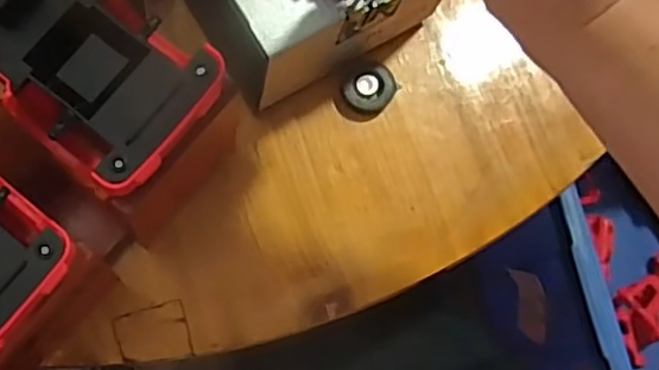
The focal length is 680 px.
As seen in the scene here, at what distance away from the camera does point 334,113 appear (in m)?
0.424

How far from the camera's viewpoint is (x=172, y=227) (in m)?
0.390

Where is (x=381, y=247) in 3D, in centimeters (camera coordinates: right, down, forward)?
(2.8, 3.7, 40.8)

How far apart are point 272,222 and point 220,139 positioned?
0.194 ft

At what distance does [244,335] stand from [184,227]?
0.072 m

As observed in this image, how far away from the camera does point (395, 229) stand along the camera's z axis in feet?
1.354

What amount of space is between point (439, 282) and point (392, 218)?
87.8cm

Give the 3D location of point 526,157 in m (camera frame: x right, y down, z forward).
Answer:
(0.112, -0.015, 0.441)

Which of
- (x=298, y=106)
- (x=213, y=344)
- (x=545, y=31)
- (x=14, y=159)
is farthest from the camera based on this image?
(x=298, y=106)

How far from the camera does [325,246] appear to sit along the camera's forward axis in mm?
403

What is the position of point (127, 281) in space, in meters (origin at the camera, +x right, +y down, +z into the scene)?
(-0.116, 0.056, 0.376)

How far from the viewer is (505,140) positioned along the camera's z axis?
1.443 ft

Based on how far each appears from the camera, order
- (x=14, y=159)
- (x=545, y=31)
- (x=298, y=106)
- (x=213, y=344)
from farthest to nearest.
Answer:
(x=298, y=106) > (x=213, y=344) > (x=14, y=159) > (x=545, y=31)

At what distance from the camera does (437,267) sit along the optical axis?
411 millimetres

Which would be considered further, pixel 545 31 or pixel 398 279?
pixel 398 279

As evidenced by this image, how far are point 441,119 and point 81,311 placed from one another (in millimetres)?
242

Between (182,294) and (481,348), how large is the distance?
964 millimetres

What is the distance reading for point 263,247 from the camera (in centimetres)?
39.8

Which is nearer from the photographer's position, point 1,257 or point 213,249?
point 1,257

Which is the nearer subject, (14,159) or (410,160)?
(14,159)

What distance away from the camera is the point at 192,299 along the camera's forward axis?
382 millimetres

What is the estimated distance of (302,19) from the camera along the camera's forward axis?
0.345 m

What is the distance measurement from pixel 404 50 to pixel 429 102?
0.035m
